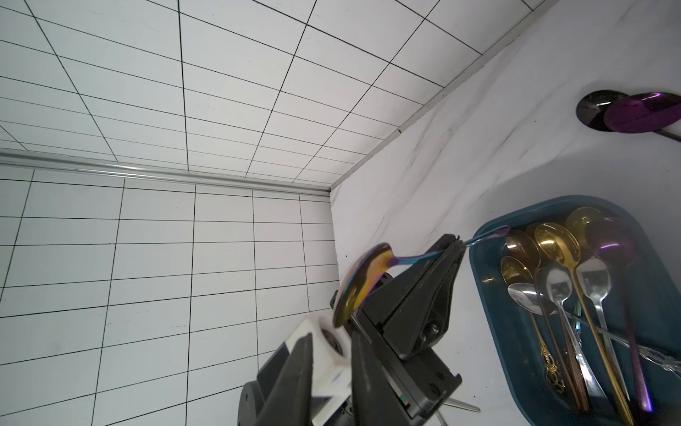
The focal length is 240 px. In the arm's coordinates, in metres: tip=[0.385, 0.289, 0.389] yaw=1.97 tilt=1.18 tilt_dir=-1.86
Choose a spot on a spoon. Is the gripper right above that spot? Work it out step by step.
Spoon: at (611, 238)
Where the gripper would land: (623, 293)
Gap right in the image ≈ 0.005 m (measured in the arm's xy plane; from this camera angle, the point appears left of the landing spot)
Gap up in the image ≈ 0.054 m
Image right, in the arm's axes = (cos(yaw), sin(yaw)) = (cos(1.97), sin(1.97)) = (-0.389, 0.921)
Image up, in the arm's axes = (-sin(yaw), cos(yaw)) = (-0.921, -0.389)
Move = gap right * image right + gap up * image up = 0.005 * (-0.389, 0.921) + 0.054 * (-0.921, -0.389) = (-0.052, -0.016) m
Target = tip + move = (0.385, 0.289) + (-0.052, -0.016) = (0.333, 0.273) m
Distance to move = sqrt((-0.052)^2 + (-0.016)^2) = 0.054 m
Lined up (within 0.02 m)? 0.054 >= 0.02, so no
